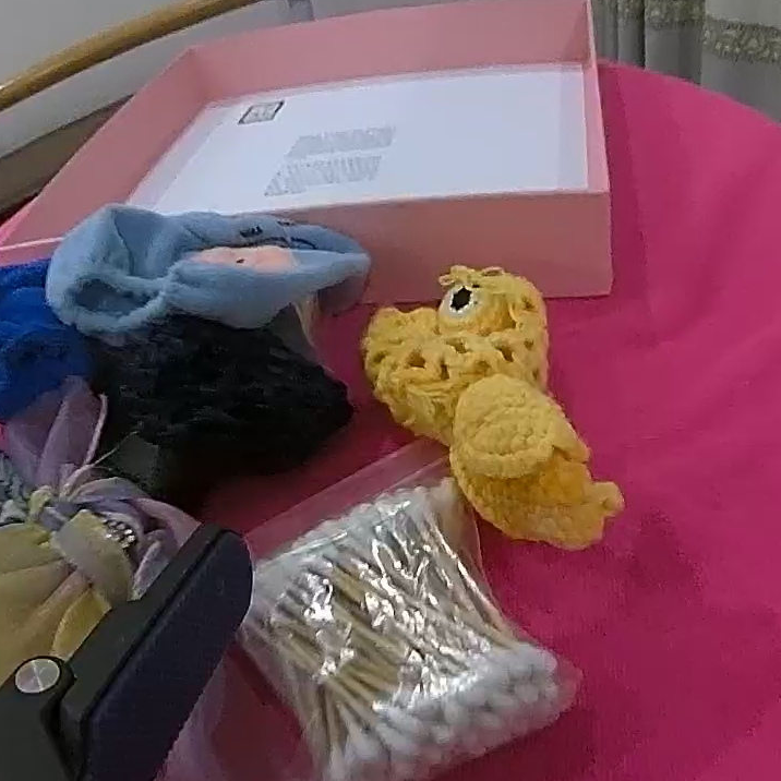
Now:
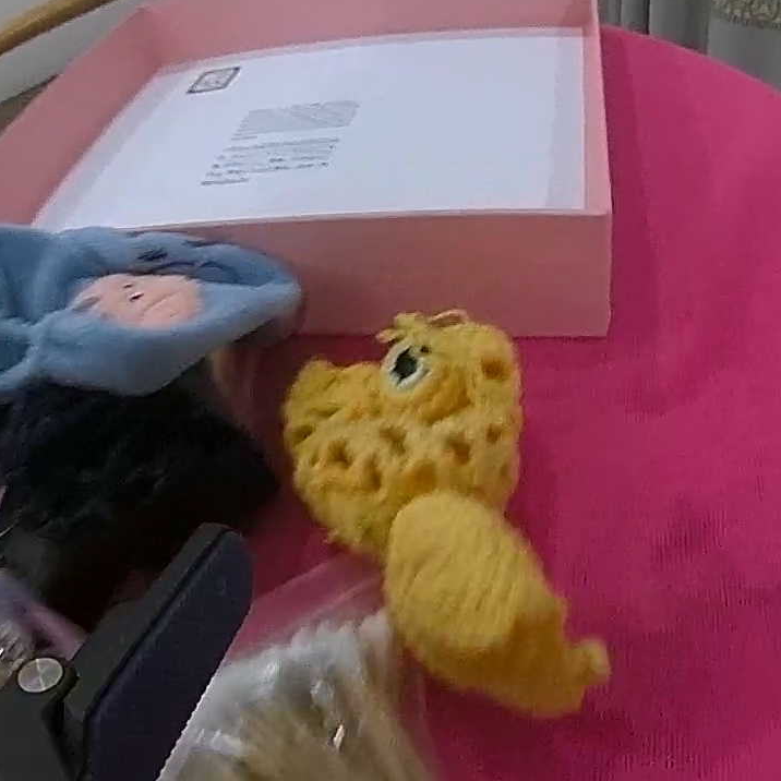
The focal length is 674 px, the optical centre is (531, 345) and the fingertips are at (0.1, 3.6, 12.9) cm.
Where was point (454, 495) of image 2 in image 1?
[503, 376]
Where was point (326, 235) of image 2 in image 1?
[387, 215]
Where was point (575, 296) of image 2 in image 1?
[584, 260]
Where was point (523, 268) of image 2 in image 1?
[541, 240]
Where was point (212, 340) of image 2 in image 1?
[308, 285]
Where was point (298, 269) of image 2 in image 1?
[366, 244]
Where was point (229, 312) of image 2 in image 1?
[320, 267]
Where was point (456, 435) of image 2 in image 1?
[502, 342]
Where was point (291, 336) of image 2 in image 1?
[355, 305]
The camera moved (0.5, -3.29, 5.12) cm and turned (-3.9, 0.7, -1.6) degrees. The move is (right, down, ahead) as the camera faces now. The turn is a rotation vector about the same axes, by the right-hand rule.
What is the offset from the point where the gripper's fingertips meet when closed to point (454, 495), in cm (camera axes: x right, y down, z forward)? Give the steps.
In image 1: (503, 376)
Lens distortion: small
Without the rotation = (503, 376) rotated by (3.9, -0.7, 1.6) degrees = (495, 329)
Parallax in y = 329 − 495 = -166 px
Pixels from centre = 329 − 345 = -16 px
Depth = (focal length × move down − pixels from centre × move ahead) / parallax = (674 × (-3.29) − (-16) × 5.12) / (-166) = (-2217.46 − (-81.92)) / (-166) = -2135.54 / (-166) = 12.9 cm
Right of the camera = (x − centre x) × depth / focal length = (454 − 531) × 12.9 / 674 = -1.5 cm
Down from the camera = (y − centre y) × depth / focal length = (495 − 345) × 12.9 / 674 = 2.9 cm
From the fingertips = (right, down, depth) − fingertips = (-1.5, 2.9, 12.9) − (0.1, 3.6, 12.9) = (-1.6, -0.7, 0.0) cm
Is that point where the fingertips would close? yes
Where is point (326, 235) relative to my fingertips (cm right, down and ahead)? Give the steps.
In image 1: (387, 215)
Lens distortion: small
Without the rotation = (387, 215) rotated by (3.9, -0.7, 1.6) degrees = (380, 162)
Parallax in y = 162 − 235 = -73 px
Pixels from centre = 162 − 345 = -183 px
Depth = (focal length × move down − pixels from centre × move ahead) / parallax = (674 × (-3.29) − (-183) × 5.12) / (-73) = (-2217.46 − (-936.96)) / (-73) = -1280.5 / (-73) = 17.5 cm
Right of the camera ≈ -5.6 cm
Down from the camera ≈ -3.0 cm
From the fingertips = (right, down, depth) − fingertips = (-5.6, -3.0, 17.5) − (0.1, 3.6, 12.9) = (-5.7, -6.6, 4.6) cm
Is that point where the fingertips would close? no
